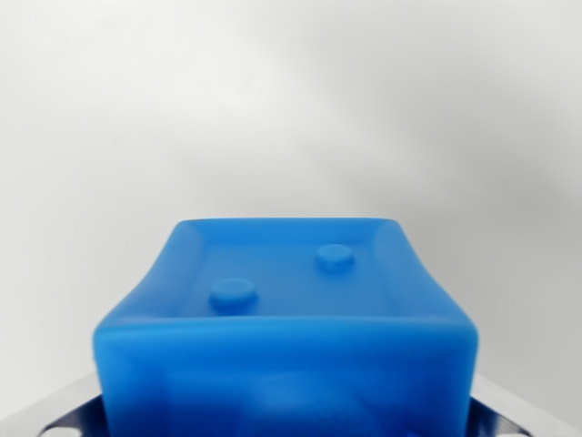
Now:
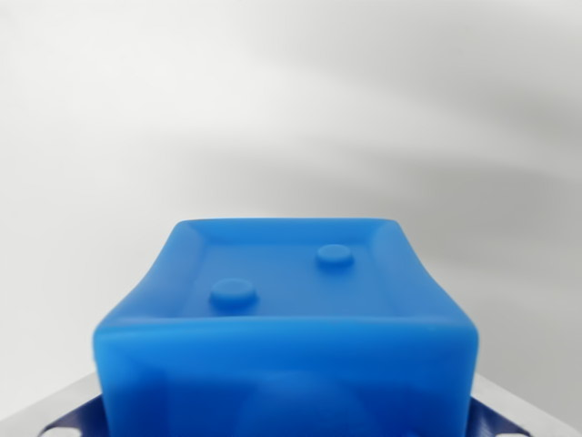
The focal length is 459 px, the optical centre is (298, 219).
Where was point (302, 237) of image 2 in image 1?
moved
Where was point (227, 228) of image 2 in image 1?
moved
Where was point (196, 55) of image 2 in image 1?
hidden
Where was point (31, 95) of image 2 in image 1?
[121, 214]
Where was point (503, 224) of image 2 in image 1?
out of view
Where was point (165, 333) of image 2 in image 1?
on the gripper
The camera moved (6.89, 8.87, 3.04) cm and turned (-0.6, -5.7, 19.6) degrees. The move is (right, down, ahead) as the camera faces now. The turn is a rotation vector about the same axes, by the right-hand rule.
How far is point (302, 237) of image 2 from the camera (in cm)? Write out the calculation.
Same point in image 1: it moved, so can't triangulate
Estimated depth ≈ 10.5 cm
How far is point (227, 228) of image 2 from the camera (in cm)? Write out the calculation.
Same point in image 1: it moved, so can't triangulate
Estimated depth ≈ 10.5 cm
